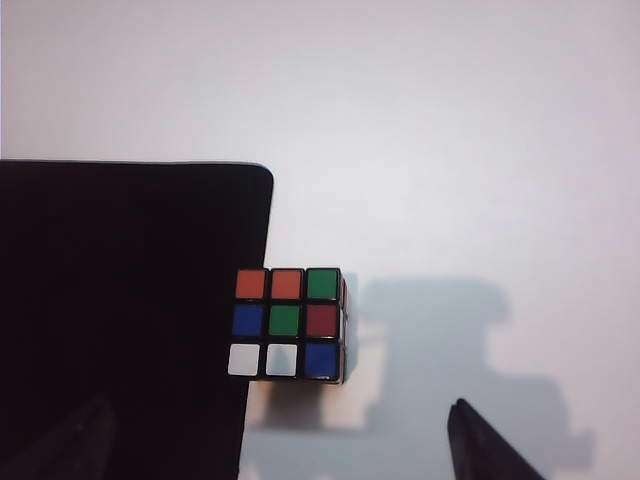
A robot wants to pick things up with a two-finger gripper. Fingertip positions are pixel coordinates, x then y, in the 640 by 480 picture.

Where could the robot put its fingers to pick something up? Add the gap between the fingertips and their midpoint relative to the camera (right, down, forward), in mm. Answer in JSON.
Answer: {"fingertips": [[228, 330], [363, 329]], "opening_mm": 78, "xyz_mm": [-18, 52, 259]}

